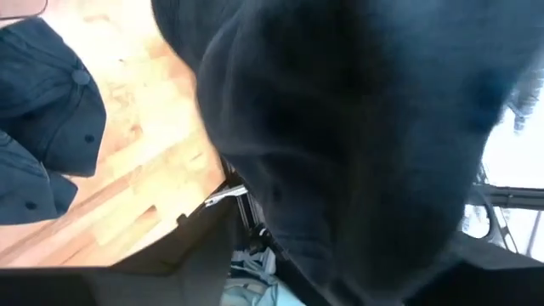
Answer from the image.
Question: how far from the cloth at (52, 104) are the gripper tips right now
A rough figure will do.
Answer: My estimate: 12 inches.

